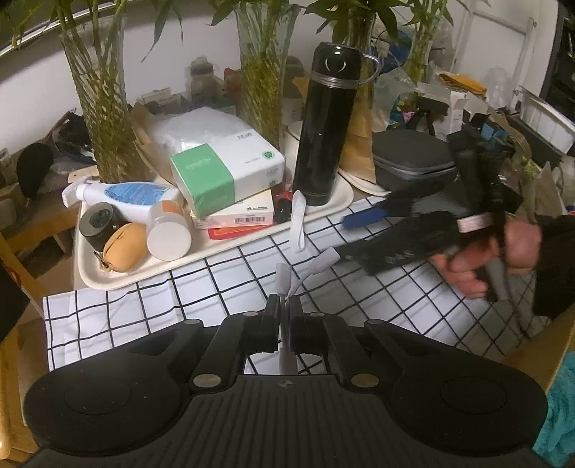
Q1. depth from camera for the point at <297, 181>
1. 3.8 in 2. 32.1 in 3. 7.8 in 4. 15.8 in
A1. 4.

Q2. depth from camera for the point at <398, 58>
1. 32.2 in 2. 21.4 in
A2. 1.

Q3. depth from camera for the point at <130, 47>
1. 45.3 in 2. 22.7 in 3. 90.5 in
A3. 2.

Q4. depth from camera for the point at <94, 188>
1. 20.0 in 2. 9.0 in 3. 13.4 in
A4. 3.

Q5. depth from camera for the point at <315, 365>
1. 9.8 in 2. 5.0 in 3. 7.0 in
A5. 1.

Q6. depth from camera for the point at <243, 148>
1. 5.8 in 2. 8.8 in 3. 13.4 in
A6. 3.

